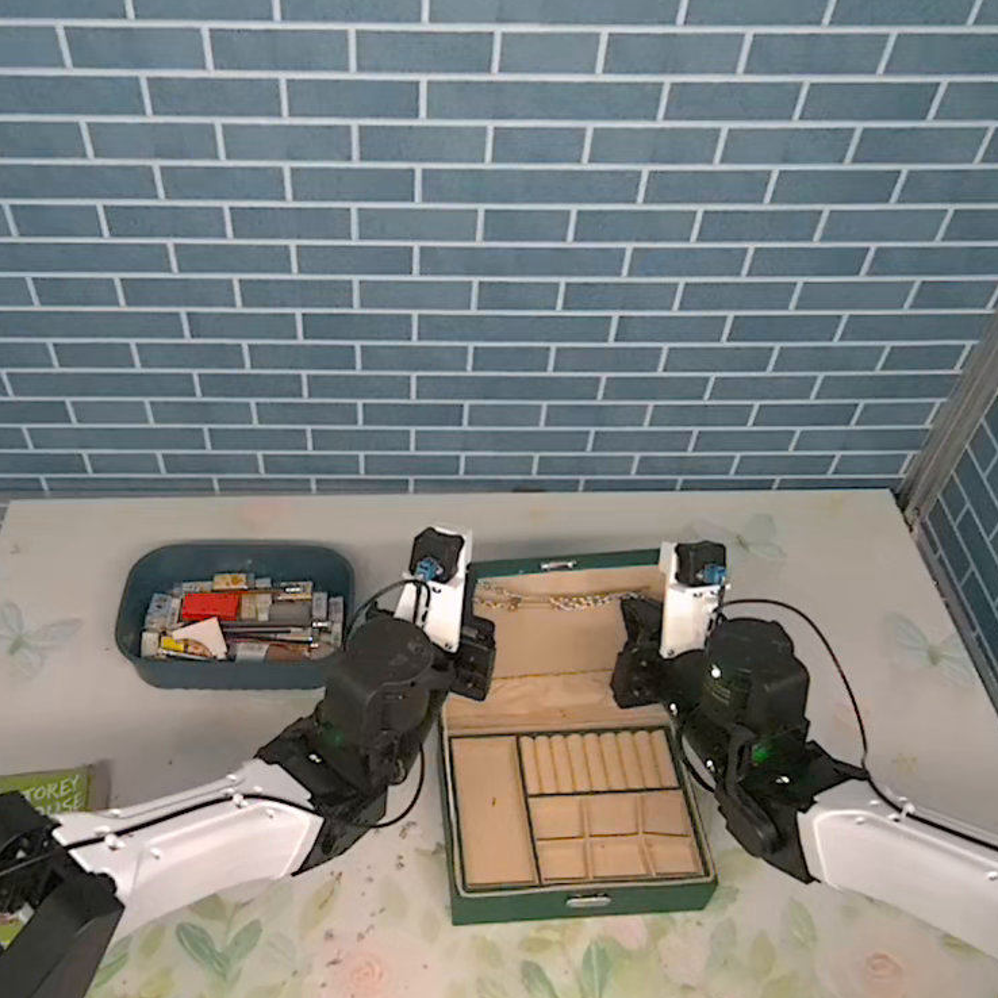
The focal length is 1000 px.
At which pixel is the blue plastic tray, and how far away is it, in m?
(226, 614), 1.092 m
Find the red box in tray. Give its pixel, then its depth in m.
(195, 605), 1.110 m
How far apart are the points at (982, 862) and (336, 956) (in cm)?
53.3
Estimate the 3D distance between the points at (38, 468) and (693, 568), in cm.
85.3
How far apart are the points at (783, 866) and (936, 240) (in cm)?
69.7
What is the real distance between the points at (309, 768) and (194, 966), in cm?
32.3
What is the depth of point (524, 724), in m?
0.977
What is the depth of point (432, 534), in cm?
71.0
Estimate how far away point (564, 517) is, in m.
1.234
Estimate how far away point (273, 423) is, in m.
1.183
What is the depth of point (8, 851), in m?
0.475
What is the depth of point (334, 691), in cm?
63.5
